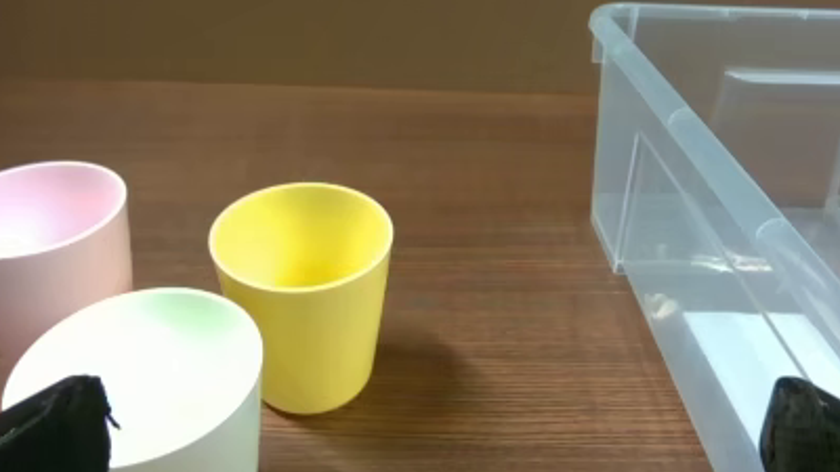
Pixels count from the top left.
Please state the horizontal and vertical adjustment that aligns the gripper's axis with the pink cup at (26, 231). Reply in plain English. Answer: Aligning the claw with the pink cup at (26, 231) in the gripper's own frame takes 19.2cm to the left and 9.3cm down.
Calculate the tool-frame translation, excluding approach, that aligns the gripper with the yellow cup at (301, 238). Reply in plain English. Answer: The sideways and vertical offset from the gripper's axis to the yellow cup at (301, 238) is 6.6cm to the left and 10.2cm down.
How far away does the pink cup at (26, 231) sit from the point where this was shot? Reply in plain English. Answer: The pink cup at (26, 231) is at a depth of 31.5cm.
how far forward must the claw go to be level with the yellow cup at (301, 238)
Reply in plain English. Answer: Ignoring sideways offset, the yellow cup at (301, 238) is ahead of the fingertips along the gripper's axis by 20.9cm.
